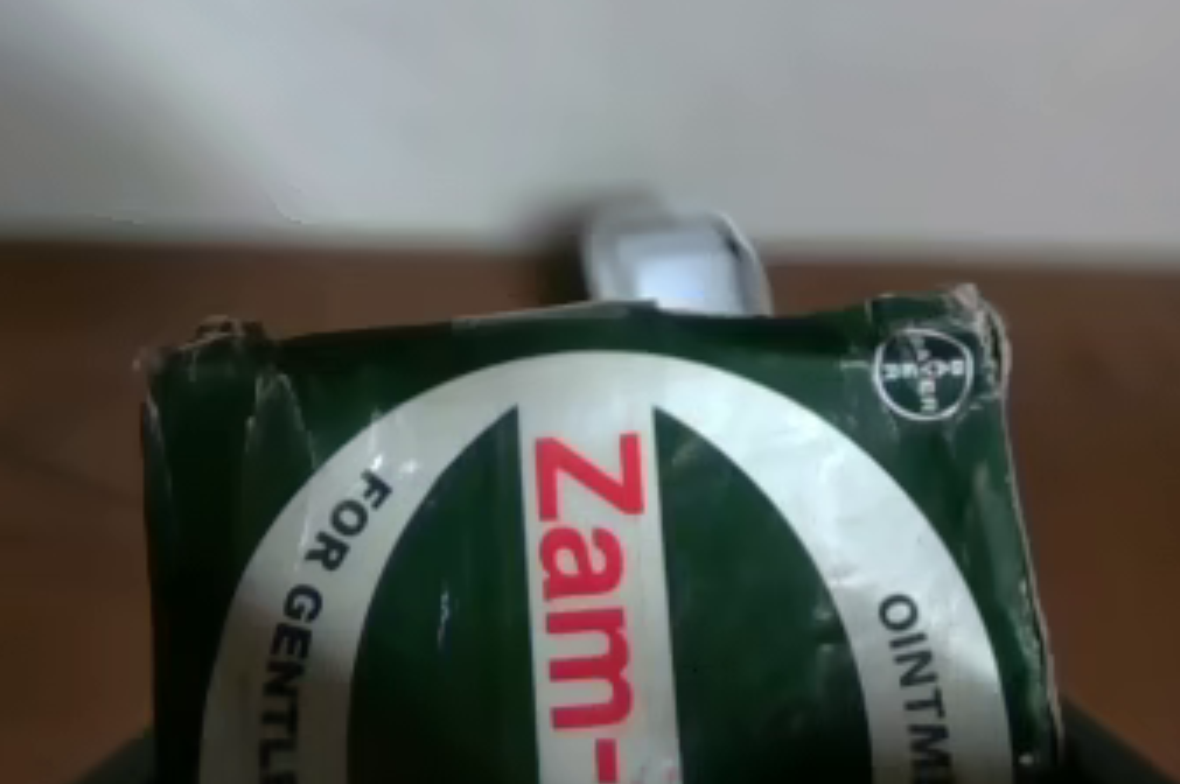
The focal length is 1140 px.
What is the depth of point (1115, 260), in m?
0.805
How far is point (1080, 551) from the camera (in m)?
0.654
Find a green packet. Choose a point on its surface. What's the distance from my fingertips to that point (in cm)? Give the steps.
Where the fingertips would meet: at (588, 765), depth ≈ 9.5 cm
Green packet: at (611, 726), depth ≈ 7.5 cm
Forward = object depth - fingertip depth = 7.5 - 9.5 = -2.0 cm
Right of the fingertips ≈ 0.2 cm
Down from the fingertips ≈ -1.0 cm
Total distance = √(forward² + right² + down²) = √((-2.0)² + 0.2² + (-1.0)²) = 2.2 cm
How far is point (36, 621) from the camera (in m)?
0.430
